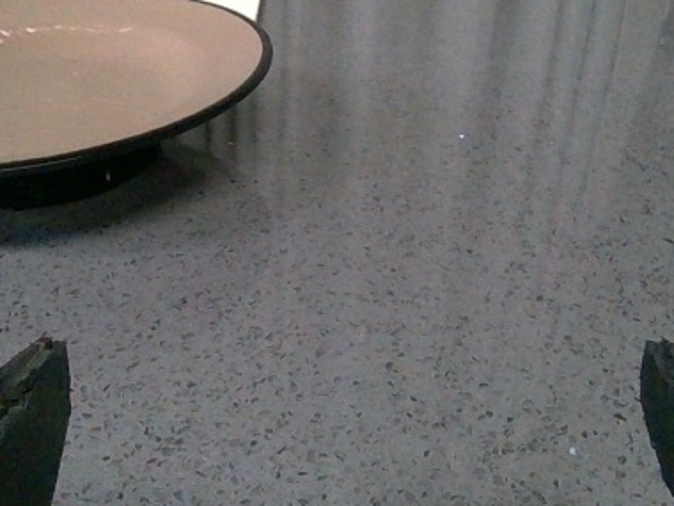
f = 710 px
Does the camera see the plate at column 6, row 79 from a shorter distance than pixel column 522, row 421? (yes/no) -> No
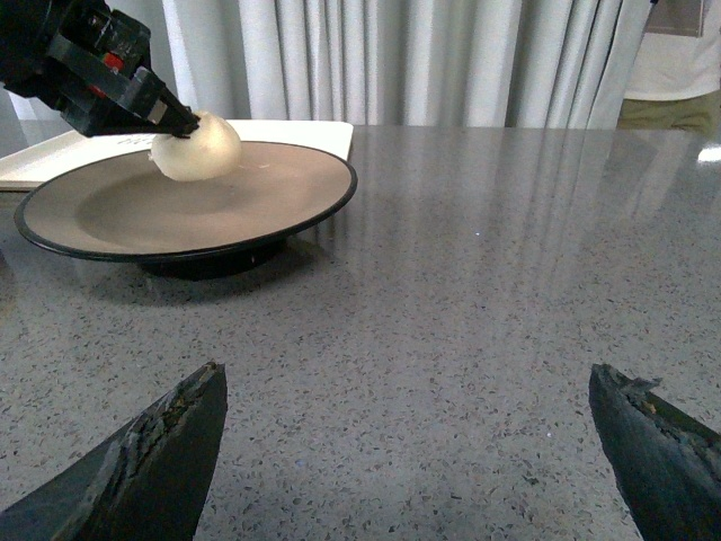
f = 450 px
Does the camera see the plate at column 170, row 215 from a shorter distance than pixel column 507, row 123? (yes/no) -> Yes
